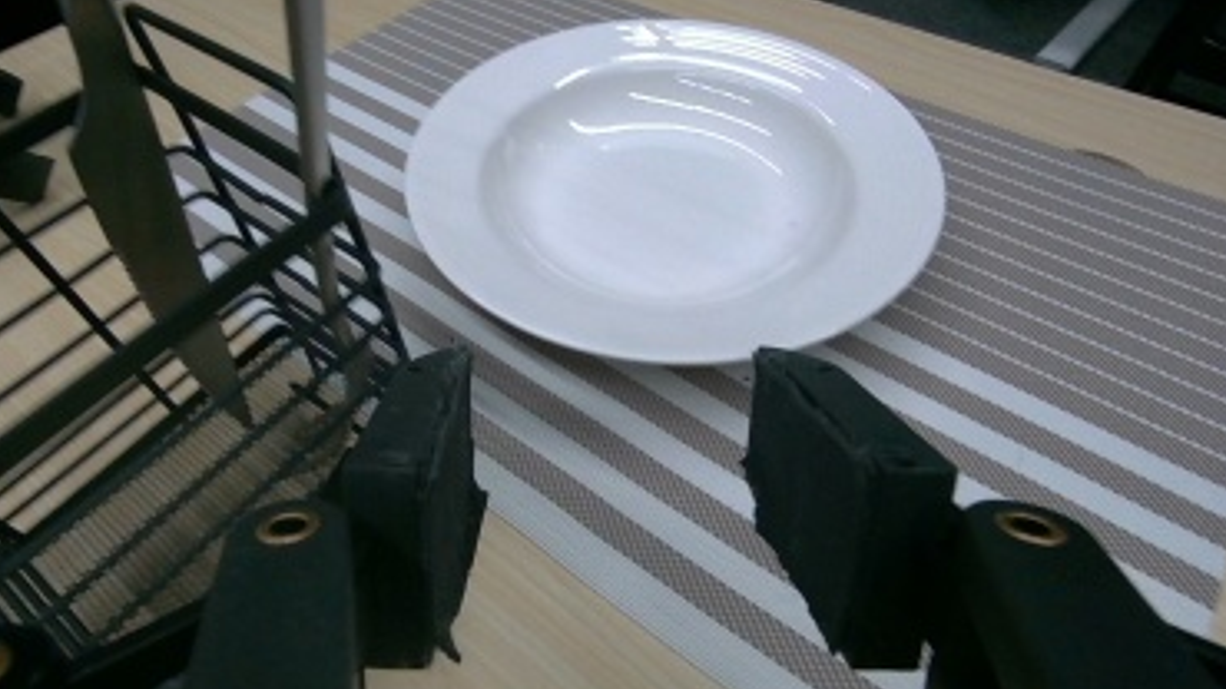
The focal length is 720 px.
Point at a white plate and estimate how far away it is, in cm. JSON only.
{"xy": [674, 183], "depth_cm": 32.0}
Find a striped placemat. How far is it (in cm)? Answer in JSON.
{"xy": [1055, 356], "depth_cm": 26.4}
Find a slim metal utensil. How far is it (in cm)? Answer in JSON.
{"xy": [117, 150], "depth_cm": 17.0}
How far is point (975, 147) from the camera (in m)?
0.339
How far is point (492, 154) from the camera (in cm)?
31.3
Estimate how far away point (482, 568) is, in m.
0.227
